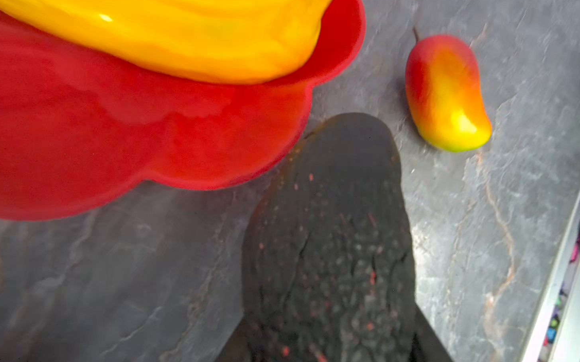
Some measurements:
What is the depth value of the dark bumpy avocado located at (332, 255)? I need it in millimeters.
65 mm.
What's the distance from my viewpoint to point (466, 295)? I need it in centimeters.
17.3 cm.
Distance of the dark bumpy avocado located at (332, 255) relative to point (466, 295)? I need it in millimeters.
164 mm.
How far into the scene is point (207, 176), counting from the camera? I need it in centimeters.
12.6 cm.
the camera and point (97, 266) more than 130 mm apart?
Yes.
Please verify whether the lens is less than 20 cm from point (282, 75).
Yes.
